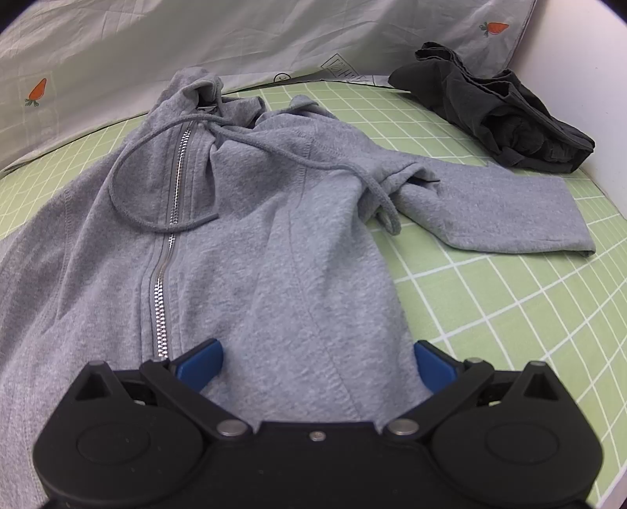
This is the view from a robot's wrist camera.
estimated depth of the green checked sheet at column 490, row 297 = 18.6 cm
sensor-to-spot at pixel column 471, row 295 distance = 18.6 cm
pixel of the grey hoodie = column 274, row 234
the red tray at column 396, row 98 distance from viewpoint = No red tray in view
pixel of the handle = Not in view
